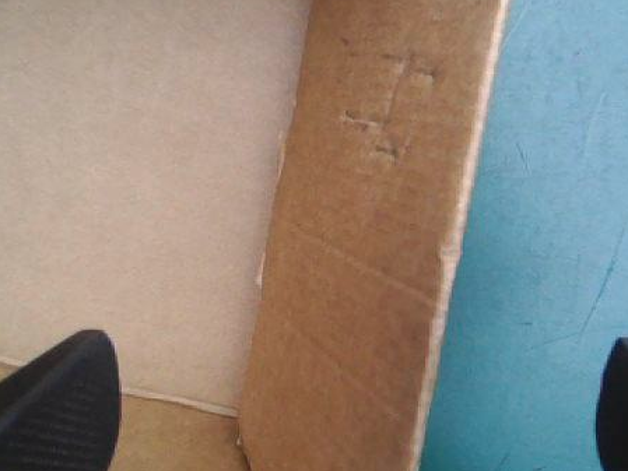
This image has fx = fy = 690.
How far does the box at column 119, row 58 sit to either side of the jaws? 3.7 inches to the left
Given the gripper's current pointing direction, how far ahead of the fingertips is the box? 6.9 inches
